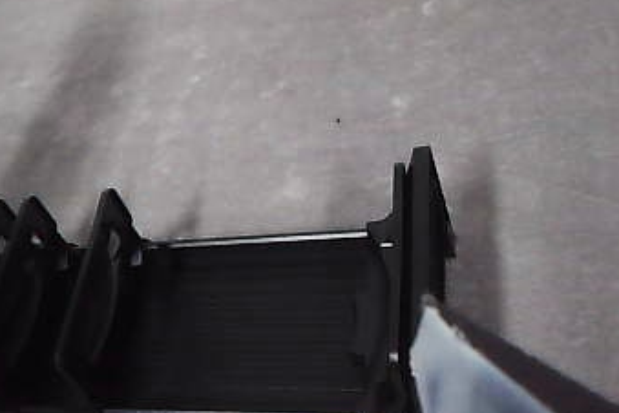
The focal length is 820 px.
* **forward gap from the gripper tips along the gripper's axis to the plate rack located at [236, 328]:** 10.5 inches
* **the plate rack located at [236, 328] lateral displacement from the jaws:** 0.9 inches right
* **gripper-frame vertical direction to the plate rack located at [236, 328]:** down
